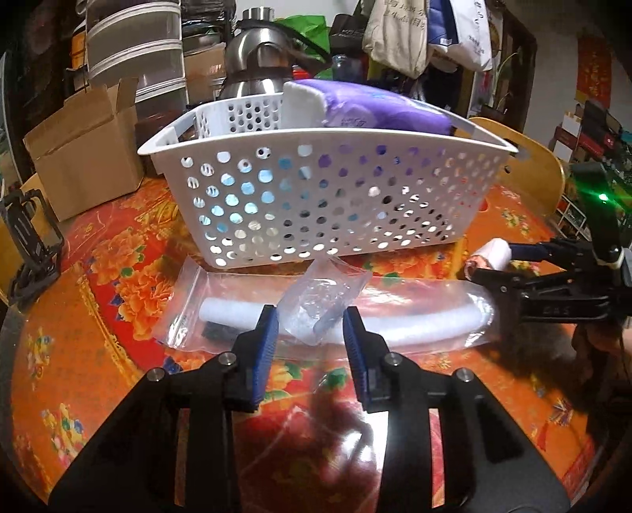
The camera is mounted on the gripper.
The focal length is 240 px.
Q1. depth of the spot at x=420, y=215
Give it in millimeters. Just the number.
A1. 180

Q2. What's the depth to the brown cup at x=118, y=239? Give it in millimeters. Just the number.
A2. Not in the image

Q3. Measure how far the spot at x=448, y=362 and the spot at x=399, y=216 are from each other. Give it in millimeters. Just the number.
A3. 118

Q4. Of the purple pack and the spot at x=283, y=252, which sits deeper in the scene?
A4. spot at x=283, y=252

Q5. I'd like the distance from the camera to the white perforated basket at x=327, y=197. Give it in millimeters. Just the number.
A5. 153

